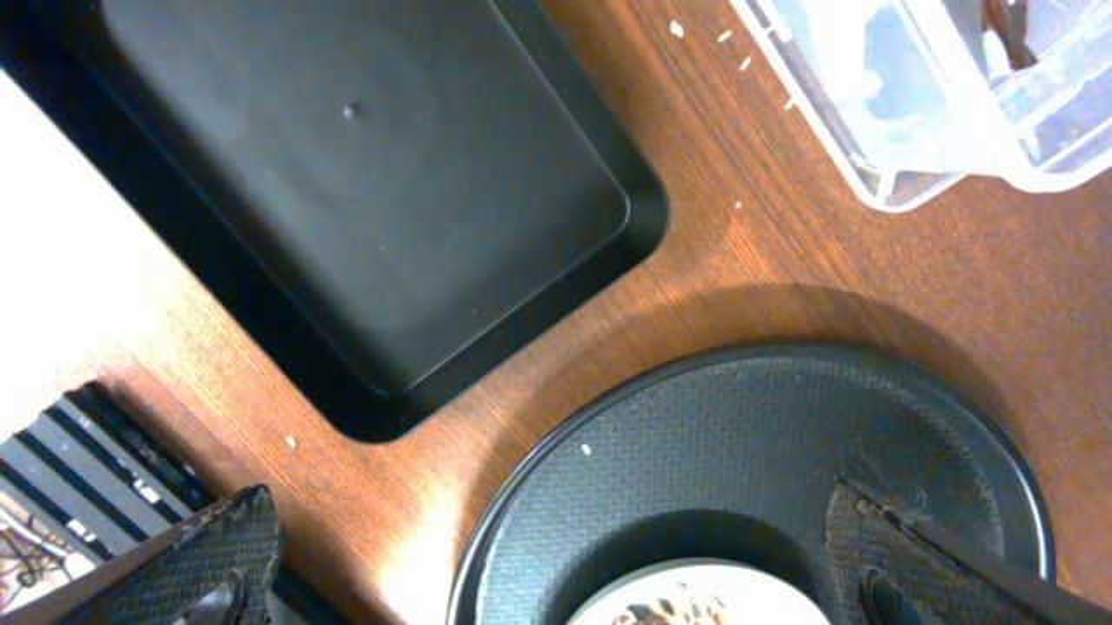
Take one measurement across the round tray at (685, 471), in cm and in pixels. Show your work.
Real span ~ 31.0 cm
Edges: (505, 486), (1033, 481)
Span in pixels = sqrt((1033 - 505)**2 + (486 - 481)**2) = 528 px
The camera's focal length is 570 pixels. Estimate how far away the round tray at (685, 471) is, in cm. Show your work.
Depth = focal length * real span / span in pixels = 570 * 31.0 / 528 = 33.5 cm
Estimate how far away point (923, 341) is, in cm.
32.3
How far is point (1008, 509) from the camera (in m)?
0.342
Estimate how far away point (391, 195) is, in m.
0.283
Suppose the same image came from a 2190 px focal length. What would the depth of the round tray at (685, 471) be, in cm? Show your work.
Depth = focal length * real span / span in pixels = 2190 * 31.0 / 528 = 128.6 cm
